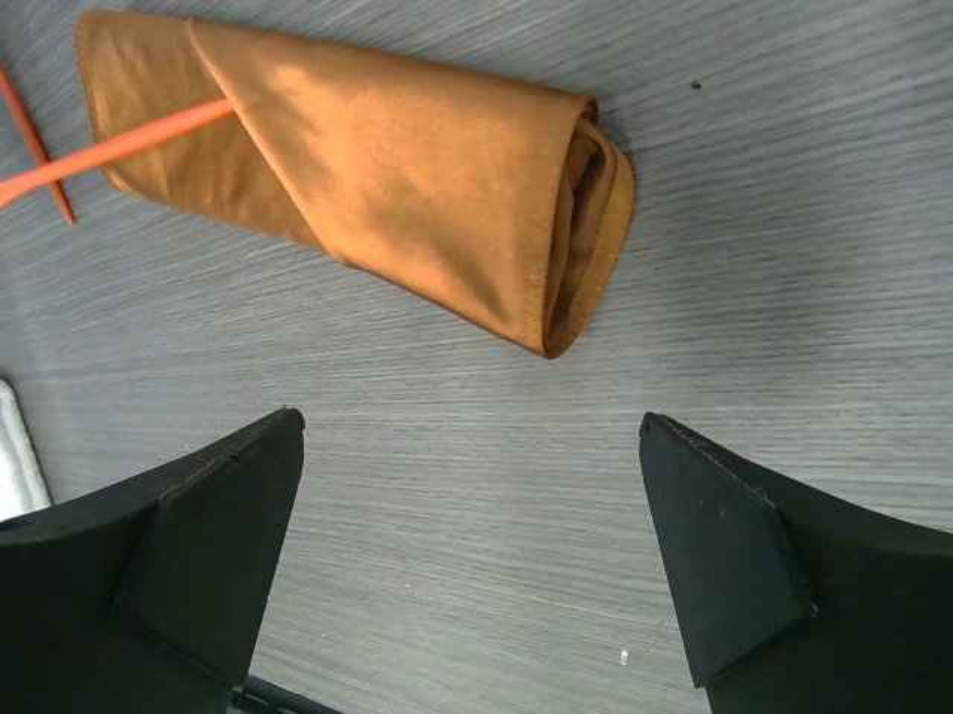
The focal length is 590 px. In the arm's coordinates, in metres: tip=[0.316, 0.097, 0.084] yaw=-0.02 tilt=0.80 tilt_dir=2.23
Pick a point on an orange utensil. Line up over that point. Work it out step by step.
Orange utensil: at (180, 122)
Going straight down, the gripper lands at: (577, 362)
Error right in the image ≈ -0.185 m
Error up in the image ≈ 0.086 m
Image right, in the arm's axes = (cos(yaw), sin(yaw)) = (cos(-0.02), sin(-0.02)) = (1.000, -0.020)
Image up, in the arm's axes = (-sin(yaw), cos(yaw)) = (0.020, 1.000)
Move = error right × image right + error up × image up = -0.185 × (1.000, -0.020) + 0.086 × (0.020, 1.000) = (-0.183, 0.090) m
Target = tip + move = (0.316, 0.097) + (-0.183, 0.090) = (0.133, 0.187) m
Length of the move = √((-0.183)² + 0.090²) = 0.204 m
Lined up already (within 0.02 m)? 0.204 ≥ 0.02, so no
